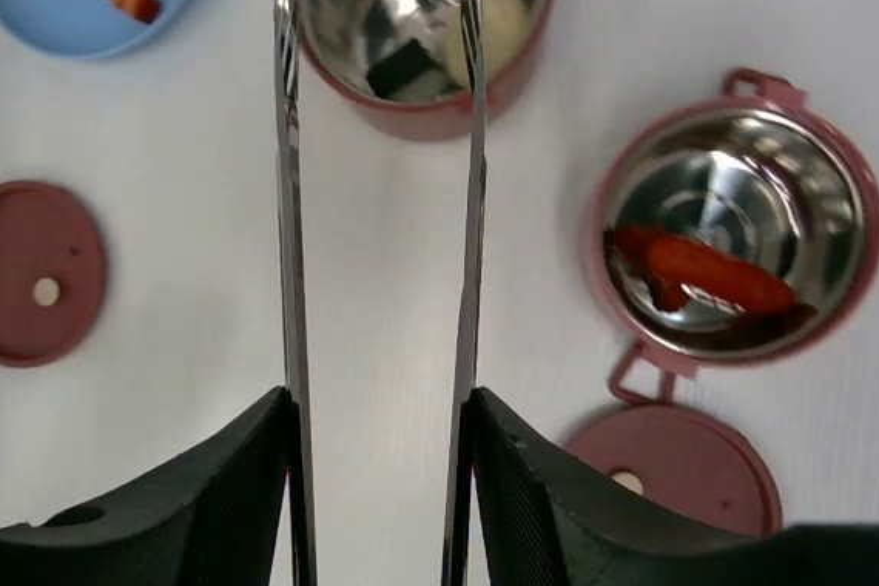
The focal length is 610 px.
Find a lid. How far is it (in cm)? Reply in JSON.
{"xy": [25, 259], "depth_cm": 46.9}
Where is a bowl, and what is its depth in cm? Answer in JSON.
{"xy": [751, 175], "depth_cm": 35.7}
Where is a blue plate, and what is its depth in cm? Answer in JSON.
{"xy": [51, 3], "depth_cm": 45.6}
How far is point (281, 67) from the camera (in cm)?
42.6
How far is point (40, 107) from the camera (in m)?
0.466
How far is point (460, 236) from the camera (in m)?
0.408
